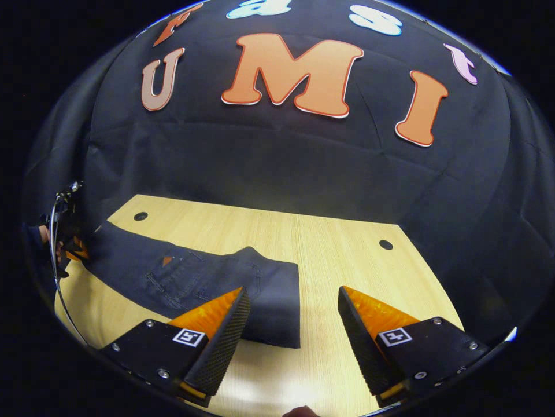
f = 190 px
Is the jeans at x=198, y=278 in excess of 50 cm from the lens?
Nope

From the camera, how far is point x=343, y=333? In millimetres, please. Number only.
277

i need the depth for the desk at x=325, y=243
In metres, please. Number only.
0.55

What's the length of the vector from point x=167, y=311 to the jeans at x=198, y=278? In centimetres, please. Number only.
11

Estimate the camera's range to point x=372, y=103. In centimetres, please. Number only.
40

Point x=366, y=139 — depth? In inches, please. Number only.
19

